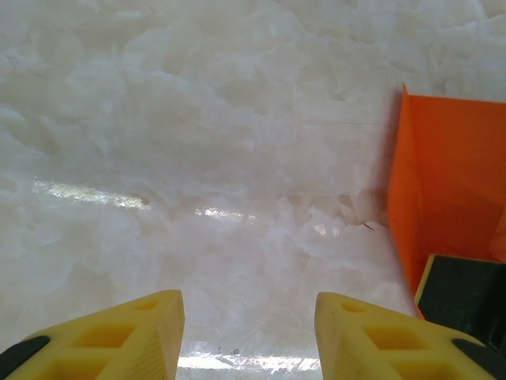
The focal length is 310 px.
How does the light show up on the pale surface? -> It reflects off the glossy surface as bright white streaks.
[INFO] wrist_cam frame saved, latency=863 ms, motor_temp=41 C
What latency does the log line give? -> 863 ms
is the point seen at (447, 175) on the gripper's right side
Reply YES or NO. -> YES.
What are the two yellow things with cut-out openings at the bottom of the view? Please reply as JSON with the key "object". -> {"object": "gripper fingers"}
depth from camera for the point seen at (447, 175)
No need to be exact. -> ~23 centimetres.
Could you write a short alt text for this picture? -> A yellow two-fingered gripper over a glossy, marble-patterned surface, with an open orange container at the right edge.
